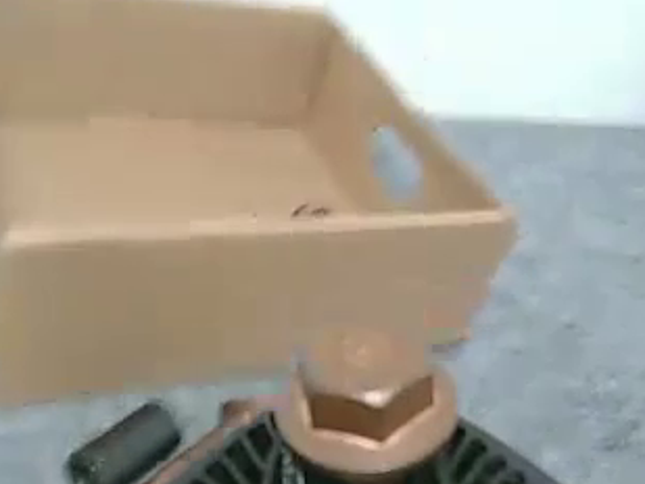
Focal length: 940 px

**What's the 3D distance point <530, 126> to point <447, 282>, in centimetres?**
Around 28.2 cm.

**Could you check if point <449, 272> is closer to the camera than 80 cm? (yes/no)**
yes

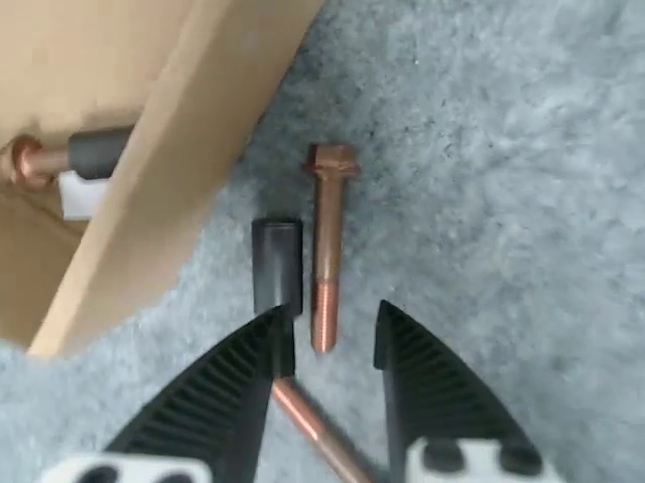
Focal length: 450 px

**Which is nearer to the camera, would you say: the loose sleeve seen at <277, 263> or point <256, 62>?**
Point <256, 62> is closer to the camera.

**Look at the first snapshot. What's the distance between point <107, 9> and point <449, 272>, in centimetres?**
My estimate is 20.4 cm.

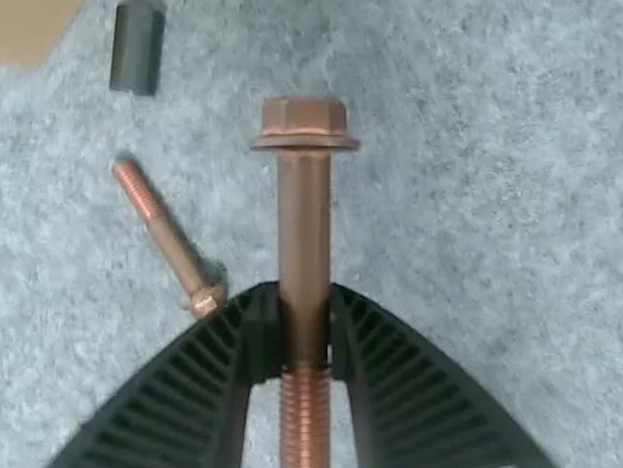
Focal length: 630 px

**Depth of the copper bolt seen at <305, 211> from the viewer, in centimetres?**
I'd say 11.7 cm.

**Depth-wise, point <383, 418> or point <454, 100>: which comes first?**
Point <383, 418> is closest.

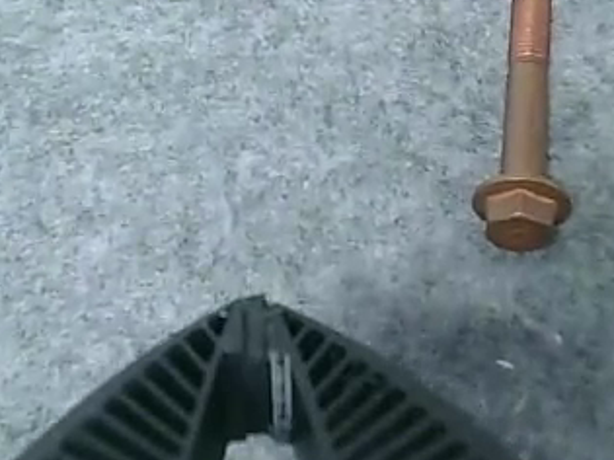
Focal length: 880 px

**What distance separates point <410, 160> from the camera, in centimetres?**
It's about 20.8 cm away.

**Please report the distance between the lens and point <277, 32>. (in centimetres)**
Point <277, 32> sits about 22.9 cm away.

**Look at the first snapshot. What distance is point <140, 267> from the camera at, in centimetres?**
Approximately 30.5 cm.

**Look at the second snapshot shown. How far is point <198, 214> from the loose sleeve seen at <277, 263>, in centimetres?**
My estimate is 3.3 cm.

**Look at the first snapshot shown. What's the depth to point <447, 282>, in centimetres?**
Roughly 36.9 cm from the viewpoint.

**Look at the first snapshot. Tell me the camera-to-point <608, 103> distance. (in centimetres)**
Roughly 64.4 cm from the viewpoint.

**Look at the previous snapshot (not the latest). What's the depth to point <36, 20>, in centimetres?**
I'd say 24.1 cm.

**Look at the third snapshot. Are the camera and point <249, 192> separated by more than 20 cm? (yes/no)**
yes

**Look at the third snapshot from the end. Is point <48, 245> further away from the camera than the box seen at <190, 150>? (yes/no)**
yes

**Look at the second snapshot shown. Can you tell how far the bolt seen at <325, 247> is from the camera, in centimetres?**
Estimated at 15.7 cm.

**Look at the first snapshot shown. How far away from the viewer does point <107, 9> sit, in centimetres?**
Roughly 44.5 cm from the viewpoint.

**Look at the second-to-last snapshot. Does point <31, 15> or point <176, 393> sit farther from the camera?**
That would be point <31, 15>.

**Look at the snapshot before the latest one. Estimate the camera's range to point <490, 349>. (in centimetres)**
25.8 cm.

